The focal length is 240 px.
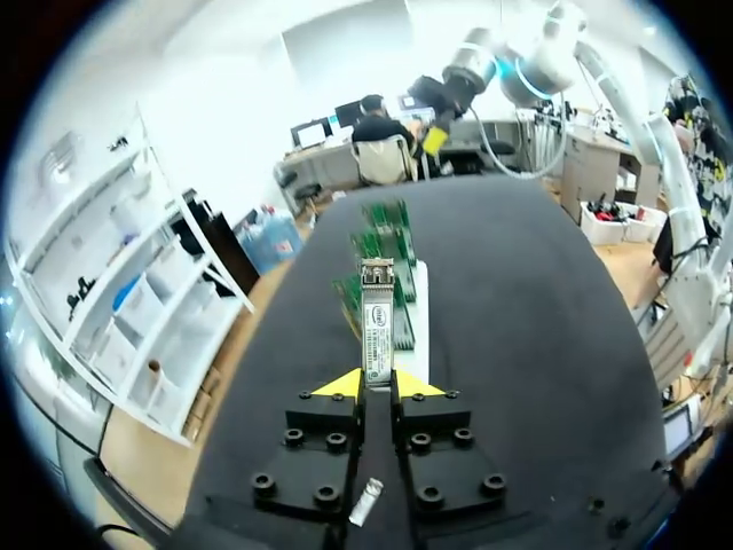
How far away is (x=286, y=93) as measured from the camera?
2.36 meters

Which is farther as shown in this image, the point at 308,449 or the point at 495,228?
the point at 495,228

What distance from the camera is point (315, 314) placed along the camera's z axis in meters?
0.41

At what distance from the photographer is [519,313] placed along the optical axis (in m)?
0.31

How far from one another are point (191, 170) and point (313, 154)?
4.331 feet

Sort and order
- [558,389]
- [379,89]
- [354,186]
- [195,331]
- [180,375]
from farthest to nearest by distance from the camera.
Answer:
[354,186], [379,89], [195,331], [180,375], [558,389]

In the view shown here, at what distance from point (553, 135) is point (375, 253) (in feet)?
7.84

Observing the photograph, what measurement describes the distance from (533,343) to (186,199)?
2149 mm

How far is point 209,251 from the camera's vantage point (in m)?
1.29

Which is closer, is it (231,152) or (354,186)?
(231,152)

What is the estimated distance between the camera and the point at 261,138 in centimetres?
222.3

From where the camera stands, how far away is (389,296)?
117mm

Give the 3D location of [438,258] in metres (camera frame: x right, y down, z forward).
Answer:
(0.113, -0.041, 0.442)

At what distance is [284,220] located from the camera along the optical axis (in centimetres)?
191.4

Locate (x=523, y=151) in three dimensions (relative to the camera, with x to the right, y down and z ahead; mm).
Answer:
(1610, -1413, 2020)

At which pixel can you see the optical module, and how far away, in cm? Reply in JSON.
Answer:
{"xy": [377, 322], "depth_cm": 11.6}

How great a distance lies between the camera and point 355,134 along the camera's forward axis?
1796mm

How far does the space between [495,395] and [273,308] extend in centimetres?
41.9
